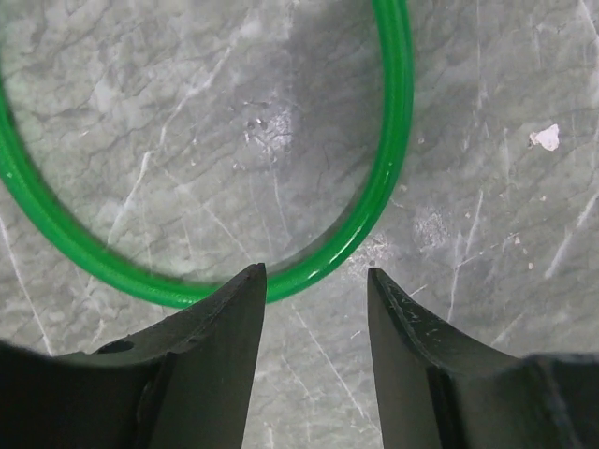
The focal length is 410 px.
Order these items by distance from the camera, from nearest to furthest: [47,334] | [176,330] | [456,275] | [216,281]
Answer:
[176,330] → [456,275] → [216,281] → [47,334]

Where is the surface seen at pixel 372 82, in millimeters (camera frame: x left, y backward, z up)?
(-30, -162, 58)

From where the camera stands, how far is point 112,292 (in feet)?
0.740

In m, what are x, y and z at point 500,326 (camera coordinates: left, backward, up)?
(-0.105, -0.201, -0.053)

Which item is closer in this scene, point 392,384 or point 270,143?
point 392,384

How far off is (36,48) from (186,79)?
0.208 feet

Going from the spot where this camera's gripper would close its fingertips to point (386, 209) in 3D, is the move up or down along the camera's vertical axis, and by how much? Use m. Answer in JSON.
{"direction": "up", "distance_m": 0.025}

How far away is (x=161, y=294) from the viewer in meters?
0.210

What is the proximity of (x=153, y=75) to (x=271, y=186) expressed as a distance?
6.7cm

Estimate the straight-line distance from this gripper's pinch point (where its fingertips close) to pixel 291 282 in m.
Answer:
0.051

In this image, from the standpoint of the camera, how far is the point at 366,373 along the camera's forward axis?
226mm

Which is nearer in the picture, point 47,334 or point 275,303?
point 275,303

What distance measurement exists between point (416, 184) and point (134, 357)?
14.0 centimetres

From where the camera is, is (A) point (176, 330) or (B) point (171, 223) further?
(B) point (171, 223)

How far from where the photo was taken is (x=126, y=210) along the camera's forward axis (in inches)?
8.00

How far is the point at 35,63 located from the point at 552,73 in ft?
0.700

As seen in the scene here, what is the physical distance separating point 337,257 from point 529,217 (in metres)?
0.090

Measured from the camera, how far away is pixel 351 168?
0.178 metres

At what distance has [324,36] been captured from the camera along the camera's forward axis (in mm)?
158

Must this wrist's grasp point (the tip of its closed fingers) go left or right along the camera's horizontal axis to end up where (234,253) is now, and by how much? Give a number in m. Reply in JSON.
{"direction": "left", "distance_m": 0.038}

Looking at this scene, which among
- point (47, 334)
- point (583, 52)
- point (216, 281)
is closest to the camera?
point (583, 52)

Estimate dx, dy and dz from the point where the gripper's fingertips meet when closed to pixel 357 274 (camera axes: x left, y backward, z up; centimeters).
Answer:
(-2.2, -5.1, -0.7)

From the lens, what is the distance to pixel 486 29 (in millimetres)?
148

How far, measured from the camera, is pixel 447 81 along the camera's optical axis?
15.8cm

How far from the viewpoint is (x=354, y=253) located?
19.6 cm

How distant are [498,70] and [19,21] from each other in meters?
0.194

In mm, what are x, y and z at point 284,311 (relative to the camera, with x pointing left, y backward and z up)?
(8, -216, -46)
